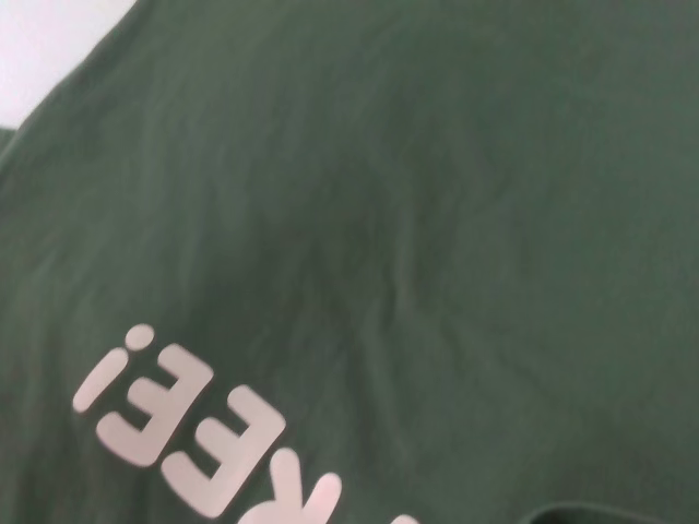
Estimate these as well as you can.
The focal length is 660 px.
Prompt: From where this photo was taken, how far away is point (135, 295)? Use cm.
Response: 34.8

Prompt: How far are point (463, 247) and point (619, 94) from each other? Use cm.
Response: 12.8

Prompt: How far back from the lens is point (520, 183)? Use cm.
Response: 34.8

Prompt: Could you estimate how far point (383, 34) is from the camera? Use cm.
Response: 41.7

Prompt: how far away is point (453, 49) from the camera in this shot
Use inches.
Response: 15.8

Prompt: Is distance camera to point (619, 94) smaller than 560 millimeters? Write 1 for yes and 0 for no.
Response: 1

